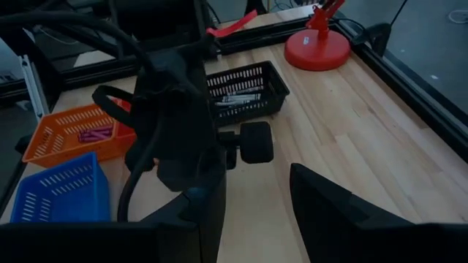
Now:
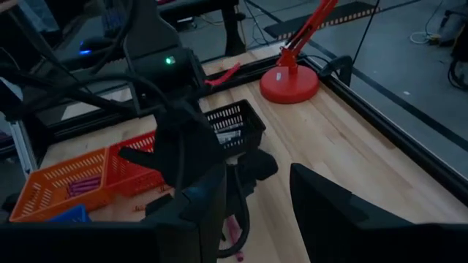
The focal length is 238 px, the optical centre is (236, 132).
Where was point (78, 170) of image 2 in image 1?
[90, 119]
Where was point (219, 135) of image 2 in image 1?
[236, 97]
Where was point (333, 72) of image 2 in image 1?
[366, 41]
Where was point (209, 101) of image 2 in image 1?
[228, 61]
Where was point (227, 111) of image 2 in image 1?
[248, 72]
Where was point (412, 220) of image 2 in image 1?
[437, 204]
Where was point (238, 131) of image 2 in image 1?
[258, 94]
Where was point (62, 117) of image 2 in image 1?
[74, 65]
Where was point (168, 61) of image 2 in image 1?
moved
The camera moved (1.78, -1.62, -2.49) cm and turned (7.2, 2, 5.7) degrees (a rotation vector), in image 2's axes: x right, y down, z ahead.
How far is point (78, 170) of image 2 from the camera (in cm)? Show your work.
In image 1: (90, 119)
Lens distortion: small
With the camera's turn undone = (90, 119) rotated by (-7.2, -2, -5.7) degrees = (78, 164)
Disparity in y = 164 - 170 = -6 px, too small to triangulate
Depth ~ 48.1 cm
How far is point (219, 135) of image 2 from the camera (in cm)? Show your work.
In image 1: (236, 97)
Lens distortion: small
With the camera's turn undone = (236, 97) rotated by (-7.2, -2, -5.7) degrees = (226, 128)
Disparity in x = 226 - 219 = 7 px, too small to triangulate
Depth ~ 51.8 cm
